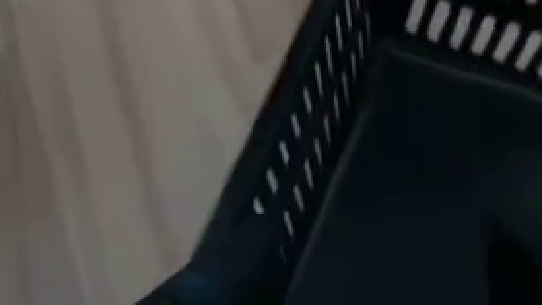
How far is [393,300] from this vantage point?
159 millimetres

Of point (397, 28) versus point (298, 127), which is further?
point (397, 28)

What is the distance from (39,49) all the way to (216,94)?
5.6cm

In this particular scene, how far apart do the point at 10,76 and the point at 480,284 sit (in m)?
0.146

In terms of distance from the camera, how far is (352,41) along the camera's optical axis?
0.516ft

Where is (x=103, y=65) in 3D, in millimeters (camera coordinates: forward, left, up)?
(194, 50, 26)

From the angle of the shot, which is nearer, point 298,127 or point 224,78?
point 298,127

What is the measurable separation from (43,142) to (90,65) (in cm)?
2.7

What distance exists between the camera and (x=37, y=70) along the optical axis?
19.3 centimetres

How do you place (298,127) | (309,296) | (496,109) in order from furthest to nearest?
(496,109), (309,296), (298,127)

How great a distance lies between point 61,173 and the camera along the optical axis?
0.590 ft

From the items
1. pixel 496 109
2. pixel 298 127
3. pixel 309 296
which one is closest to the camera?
pixel 298 127

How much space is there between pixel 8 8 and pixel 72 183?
0.064 meters

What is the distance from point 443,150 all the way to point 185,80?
7.9 centimetres

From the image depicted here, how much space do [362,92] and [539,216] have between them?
59 millimetres

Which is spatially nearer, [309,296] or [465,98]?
[309,296]

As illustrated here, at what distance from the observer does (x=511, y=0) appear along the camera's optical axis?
0.531 feet

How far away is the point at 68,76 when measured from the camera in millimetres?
192

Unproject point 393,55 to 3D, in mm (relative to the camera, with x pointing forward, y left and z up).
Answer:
(186, -37, 29)

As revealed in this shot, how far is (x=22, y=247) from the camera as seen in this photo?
0.564 feet

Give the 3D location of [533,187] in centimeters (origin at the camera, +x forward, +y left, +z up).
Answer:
(17.3, -7.4, -1.0)

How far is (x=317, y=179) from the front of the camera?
6.19 inches

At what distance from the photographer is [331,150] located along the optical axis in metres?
0.163
